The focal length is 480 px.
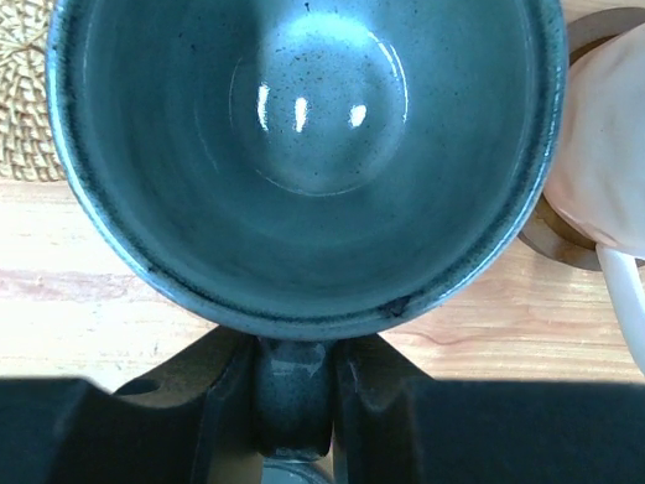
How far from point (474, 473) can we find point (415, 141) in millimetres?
92

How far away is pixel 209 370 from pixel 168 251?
0.073ft

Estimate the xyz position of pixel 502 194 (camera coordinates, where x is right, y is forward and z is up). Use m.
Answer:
(0.031, 0.083, 0.008)

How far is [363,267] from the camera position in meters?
0.097

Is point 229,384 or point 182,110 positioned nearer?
point 229,384

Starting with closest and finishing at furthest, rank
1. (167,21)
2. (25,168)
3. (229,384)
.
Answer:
1. (229,384)
2. (167,21)
3. (25,168)

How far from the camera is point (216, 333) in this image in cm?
10.0

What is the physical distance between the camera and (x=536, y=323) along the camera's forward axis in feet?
0.729

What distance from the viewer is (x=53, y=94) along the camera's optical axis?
78mm

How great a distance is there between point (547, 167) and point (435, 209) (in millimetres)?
24

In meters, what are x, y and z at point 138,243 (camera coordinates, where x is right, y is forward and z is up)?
(-0.032, 0.083, 0.000)

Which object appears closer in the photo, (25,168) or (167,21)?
(167,21)

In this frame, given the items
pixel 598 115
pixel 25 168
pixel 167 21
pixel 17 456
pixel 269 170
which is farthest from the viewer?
pixel 25 168

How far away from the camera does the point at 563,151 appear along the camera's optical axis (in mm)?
168

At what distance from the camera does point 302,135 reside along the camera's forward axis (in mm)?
120

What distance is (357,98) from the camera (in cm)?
11.8

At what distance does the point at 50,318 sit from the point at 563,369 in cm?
23.3

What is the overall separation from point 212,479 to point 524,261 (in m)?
0.193

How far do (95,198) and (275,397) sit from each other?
0.151 feet

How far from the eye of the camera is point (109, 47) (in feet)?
0.279

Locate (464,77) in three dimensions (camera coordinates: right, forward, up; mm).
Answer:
(29, 98, 34)

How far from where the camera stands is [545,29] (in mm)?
79
